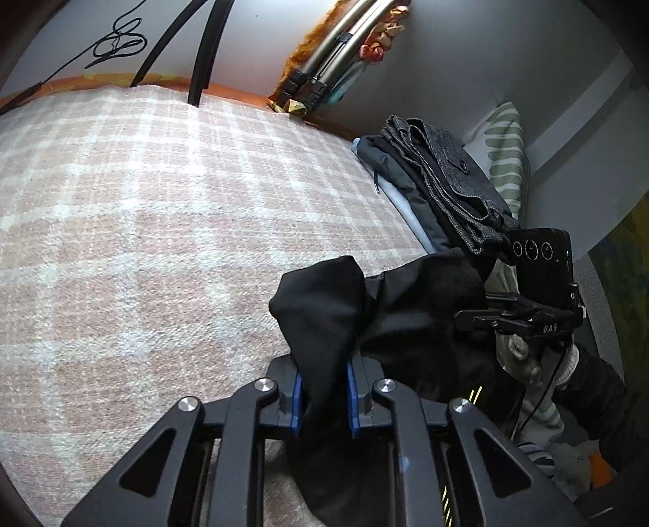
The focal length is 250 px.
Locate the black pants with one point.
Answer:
[325,308]

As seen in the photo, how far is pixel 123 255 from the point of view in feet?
0.311

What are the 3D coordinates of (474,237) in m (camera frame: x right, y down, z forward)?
(0.173, -0.041, 0.244)

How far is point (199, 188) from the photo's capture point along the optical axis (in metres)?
0.147

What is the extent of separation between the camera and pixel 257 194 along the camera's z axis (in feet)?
0.584

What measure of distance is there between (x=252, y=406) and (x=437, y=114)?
2.272 feet

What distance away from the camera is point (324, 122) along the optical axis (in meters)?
0.393

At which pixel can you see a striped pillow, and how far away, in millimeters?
(507, 162), 525 millimeters

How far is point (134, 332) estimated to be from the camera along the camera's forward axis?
83 mm

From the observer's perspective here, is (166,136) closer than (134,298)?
No

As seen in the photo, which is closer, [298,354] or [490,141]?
[298,354]

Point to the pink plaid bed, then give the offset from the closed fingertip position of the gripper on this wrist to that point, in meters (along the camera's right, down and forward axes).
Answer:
[162,227], offset (-0.089, -0.060, -0.013)

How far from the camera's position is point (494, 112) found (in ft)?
1.672

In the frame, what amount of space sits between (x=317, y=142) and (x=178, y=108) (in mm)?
188

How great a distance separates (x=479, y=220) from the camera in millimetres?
240

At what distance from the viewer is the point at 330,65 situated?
0.262 m

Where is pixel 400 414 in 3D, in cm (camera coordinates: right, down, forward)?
(2.3, 4.1, 6.2)

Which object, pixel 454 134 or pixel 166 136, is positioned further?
pixel 454 134

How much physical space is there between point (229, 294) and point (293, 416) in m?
0.076

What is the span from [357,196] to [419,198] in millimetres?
88
